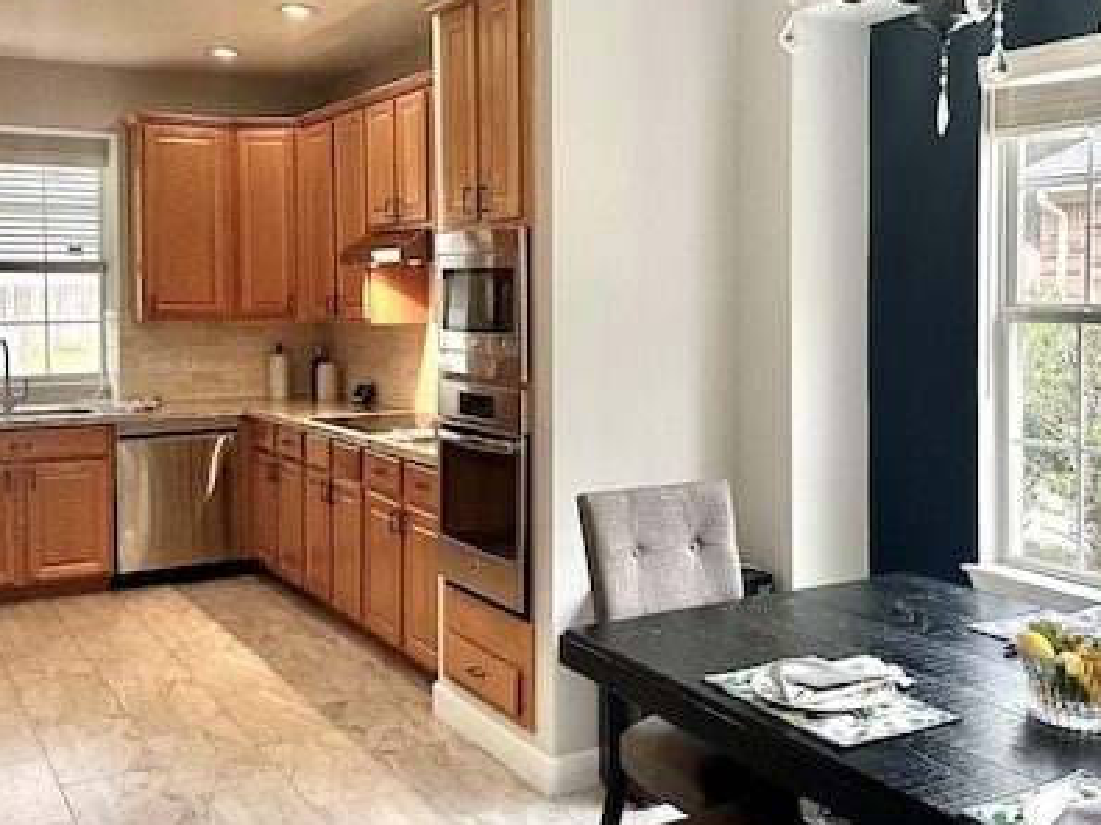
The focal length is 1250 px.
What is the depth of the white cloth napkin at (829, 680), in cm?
218.2
